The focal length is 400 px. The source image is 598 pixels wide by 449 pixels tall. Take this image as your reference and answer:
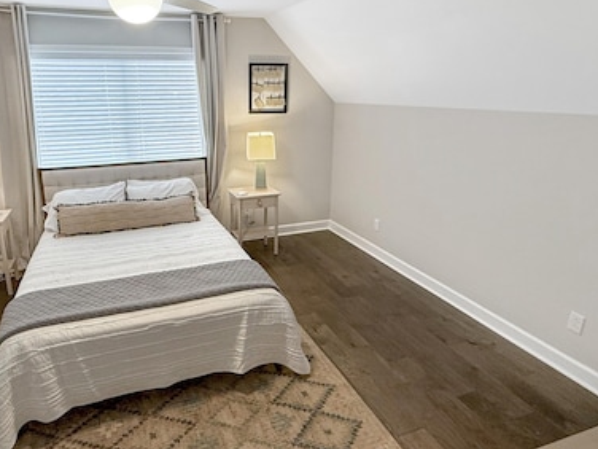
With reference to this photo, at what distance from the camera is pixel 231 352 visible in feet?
7.42

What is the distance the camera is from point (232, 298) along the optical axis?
2.23m

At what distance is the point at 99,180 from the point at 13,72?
3.74 ft

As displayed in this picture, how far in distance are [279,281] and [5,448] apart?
2.22 metres

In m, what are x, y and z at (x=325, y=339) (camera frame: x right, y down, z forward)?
(0.15, 0.76, 2.80)

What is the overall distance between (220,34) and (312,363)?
2978 mm

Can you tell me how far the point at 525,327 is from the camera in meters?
2.83

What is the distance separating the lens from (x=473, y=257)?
3.15 m

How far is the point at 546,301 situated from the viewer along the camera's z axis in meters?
2.69

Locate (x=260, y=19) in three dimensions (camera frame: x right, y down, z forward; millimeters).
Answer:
(-415, -2070, 3873)

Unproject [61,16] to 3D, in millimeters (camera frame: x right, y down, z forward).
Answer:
(-2068, -1803, 3105)

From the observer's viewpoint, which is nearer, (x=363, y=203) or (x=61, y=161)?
(x=61, y=161)

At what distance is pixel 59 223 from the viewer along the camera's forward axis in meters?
2.88

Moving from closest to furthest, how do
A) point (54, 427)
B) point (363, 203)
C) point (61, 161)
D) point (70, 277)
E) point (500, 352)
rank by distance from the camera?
point (54, 427) → point (70, 277) → point (500, 352) → point (61, 161) → point (363, 203)

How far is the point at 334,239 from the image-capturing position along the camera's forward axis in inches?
181

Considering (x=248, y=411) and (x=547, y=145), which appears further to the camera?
(x=547, y=145)

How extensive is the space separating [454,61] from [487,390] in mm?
1995

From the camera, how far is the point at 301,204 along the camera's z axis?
15.3ft

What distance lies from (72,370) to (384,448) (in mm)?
1536

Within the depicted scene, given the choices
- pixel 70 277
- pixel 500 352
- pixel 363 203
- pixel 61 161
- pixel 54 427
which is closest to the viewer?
pixel 54 427

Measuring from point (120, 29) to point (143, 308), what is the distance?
8.79ft

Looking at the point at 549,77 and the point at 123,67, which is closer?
the point at 549,77

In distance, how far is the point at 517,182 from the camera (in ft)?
9.08
